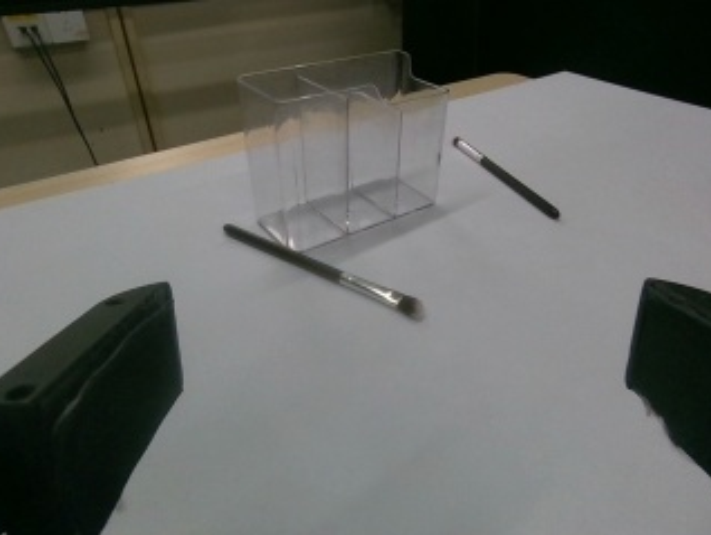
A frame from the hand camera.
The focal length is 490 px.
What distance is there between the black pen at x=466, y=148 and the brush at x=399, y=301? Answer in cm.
The 3D distance between the black pen at x=466, y=148 and the brush at x=399, y=301 comes to 22.7 centimetres.
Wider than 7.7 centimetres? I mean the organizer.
yes
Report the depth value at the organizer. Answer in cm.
The organizer has a depth from the camera of 28.0 centimetres.
